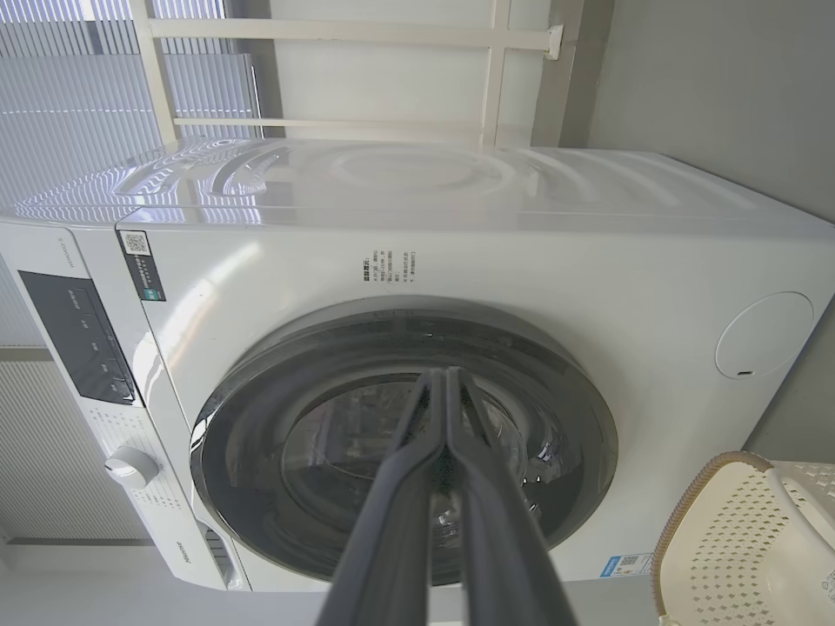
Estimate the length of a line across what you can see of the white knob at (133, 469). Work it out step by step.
True span ≈ 5.2 cm
Opposite edges: (115, 451), (147, 484)
Span in the image = √((147 − 115)² + (484 − 451)²) = 46 px
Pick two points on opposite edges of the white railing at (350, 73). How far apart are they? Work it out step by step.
True span ≈ 79.4 cm
Opposite edges: (145, 73), (502, 73)
Span in the image = 502 − 145 = 357 px
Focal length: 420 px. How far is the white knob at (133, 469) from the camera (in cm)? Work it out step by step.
Distance from the camera = focal length × true span / span in the image = 420 × 5.2 / 46 = 47.5 cm
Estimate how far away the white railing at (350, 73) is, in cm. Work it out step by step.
Distance from the camera = focal length × true span / span in the image = 420 × 79.4 / 357 = 93.4 cm
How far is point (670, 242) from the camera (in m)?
0.357
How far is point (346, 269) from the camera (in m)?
0.357
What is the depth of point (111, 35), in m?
0.880
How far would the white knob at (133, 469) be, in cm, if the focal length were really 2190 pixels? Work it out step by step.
Distance from the camera = focal length × true span / span in the image = 2190 × 5.2 / 46 = 247.6 cm
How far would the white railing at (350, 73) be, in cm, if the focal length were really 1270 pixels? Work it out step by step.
Distance from the camera = focal length × true span / span in the image = 1270 × 79.4 / 357 = 282.5 cm
